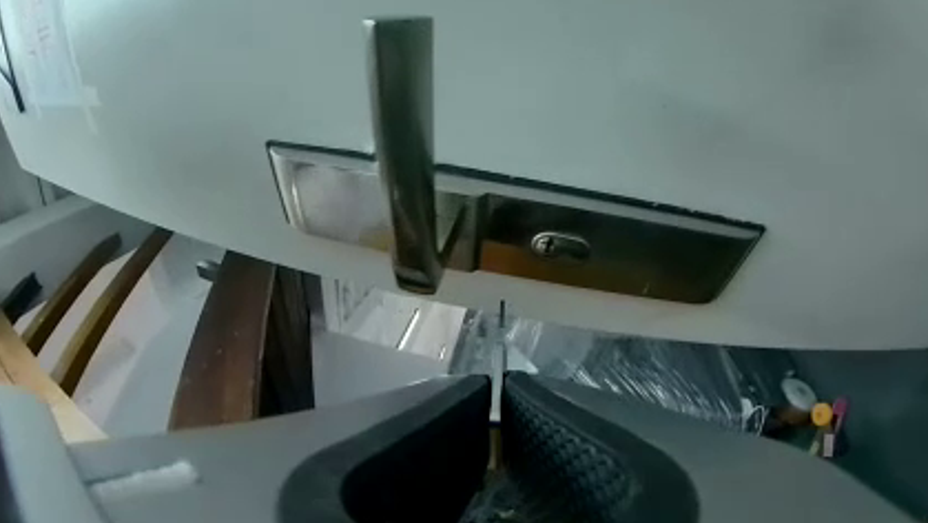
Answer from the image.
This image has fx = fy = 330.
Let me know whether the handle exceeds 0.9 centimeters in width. Yes.
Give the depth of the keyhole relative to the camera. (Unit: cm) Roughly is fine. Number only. 20
